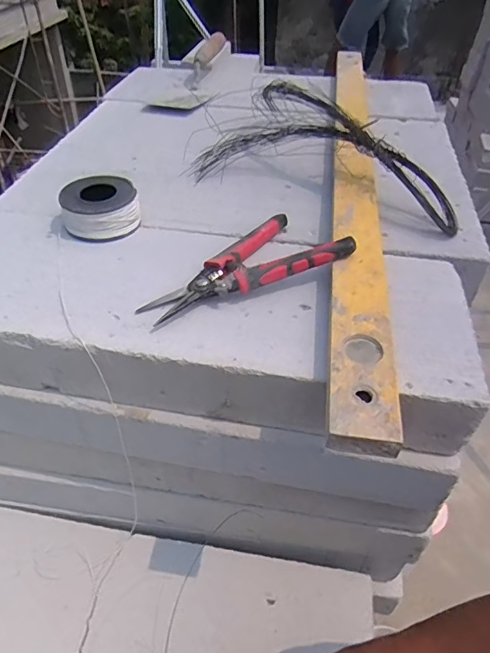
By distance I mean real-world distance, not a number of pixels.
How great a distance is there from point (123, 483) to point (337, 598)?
0.279 meters

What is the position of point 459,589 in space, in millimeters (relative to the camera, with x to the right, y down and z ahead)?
(579, 711, 1284)

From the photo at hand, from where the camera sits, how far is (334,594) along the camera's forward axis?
1.801ft

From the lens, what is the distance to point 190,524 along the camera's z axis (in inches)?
22.86

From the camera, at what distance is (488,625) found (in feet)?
1.017

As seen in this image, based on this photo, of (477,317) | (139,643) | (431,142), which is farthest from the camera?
(477,317)

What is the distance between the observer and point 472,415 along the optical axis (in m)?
0.373

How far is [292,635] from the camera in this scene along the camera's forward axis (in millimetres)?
516

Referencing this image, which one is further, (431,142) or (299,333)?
(431,142)

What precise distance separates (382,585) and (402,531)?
15.4 cm

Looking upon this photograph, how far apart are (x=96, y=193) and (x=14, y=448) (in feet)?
0.997

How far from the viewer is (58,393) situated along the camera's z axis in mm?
462

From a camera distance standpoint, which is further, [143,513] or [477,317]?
[477,317]

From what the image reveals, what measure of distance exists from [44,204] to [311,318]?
0.376 metres

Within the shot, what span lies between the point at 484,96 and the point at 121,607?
2.581m

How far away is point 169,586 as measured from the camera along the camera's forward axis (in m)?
0.541

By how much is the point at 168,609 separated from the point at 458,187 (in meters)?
0.642

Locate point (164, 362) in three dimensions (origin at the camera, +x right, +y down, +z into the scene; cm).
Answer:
(-6.8, 3.1, 40.3)

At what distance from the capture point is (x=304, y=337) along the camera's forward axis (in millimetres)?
419

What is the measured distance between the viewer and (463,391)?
1.234 feet

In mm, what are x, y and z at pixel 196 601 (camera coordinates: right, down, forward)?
(-55, 312, 539)

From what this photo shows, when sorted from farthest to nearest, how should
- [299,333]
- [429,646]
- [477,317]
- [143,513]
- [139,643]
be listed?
[477,317] → [143,513] → [139,643] → [299,333] → [429,646]

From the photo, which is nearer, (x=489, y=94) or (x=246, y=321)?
(x=246, y=321)
